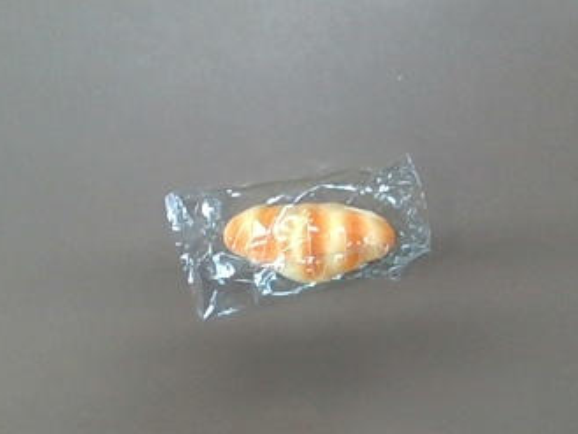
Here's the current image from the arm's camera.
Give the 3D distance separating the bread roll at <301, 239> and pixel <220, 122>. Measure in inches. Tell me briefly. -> The 3D distance between the bread roll at <301, 239> and pixel <220, 122> comes to 4.4 inches.
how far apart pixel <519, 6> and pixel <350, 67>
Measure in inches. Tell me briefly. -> As the crow flies, pixel <519, 6> to pixel <350, 67> is 5.4 inches.
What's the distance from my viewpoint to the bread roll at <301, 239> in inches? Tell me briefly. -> The bread roll at <301, 239> is at a depth of 20.8 inches.
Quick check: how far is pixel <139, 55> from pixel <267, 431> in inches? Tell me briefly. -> Pixel <267, 431> lies at a distance from pixel <139, 55> of about 12.6 inches.
